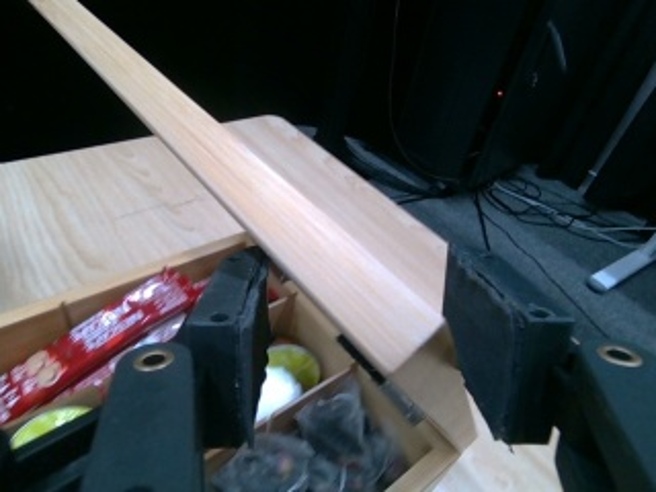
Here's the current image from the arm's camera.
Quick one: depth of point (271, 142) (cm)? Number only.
64.2
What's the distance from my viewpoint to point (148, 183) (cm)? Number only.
52.1
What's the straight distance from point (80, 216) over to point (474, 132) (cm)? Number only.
141.5
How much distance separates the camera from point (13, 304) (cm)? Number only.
36.4
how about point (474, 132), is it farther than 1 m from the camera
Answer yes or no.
yes
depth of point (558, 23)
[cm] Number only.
139.4
